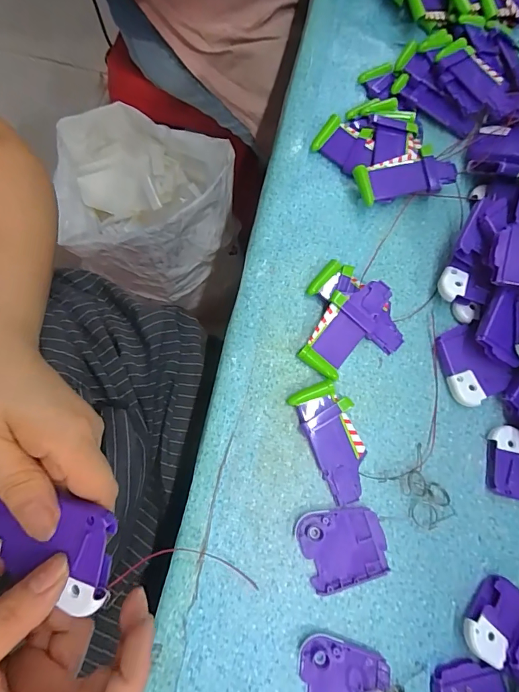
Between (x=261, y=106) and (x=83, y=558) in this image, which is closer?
(x=83, y=558)

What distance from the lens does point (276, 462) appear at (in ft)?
1.020

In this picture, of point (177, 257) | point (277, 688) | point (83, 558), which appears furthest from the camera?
point (177, 257)

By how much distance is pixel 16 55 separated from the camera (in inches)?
58.89

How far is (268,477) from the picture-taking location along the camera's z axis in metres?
0.307

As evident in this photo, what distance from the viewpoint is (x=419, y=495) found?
30.4 centimetres

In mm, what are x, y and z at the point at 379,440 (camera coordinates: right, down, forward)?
(95, 75, 320)

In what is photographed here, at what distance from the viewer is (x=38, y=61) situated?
1423mm

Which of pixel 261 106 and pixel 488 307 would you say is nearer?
pixel 488 307

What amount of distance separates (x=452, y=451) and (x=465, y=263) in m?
0.153

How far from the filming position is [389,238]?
371 mm

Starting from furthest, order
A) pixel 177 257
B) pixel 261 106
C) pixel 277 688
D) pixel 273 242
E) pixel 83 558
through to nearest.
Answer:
1. pixel 177 257
2. pixel 261 106
3. pixel 273 242
4. pixel 277 688
5. pixel 83 558

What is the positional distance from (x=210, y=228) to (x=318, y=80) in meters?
0.390

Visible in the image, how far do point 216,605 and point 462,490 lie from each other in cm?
20.0

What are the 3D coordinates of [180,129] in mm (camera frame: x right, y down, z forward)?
(-152, -417, 782)

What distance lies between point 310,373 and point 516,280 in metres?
0.171

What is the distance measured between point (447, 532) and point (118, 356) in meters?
0.331

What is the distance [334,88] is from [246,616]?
476mm

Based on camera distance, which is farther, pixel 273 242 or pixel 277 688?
pixel 273 242

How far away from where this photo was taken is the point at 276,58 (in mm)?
613

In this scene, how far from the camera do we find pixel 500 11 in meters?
0.422

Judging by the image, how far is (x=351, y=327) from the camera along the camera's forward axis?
330mm

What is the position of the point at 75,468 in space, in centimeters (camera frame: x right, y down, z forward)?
(-9.2, 6.1, 20.3)
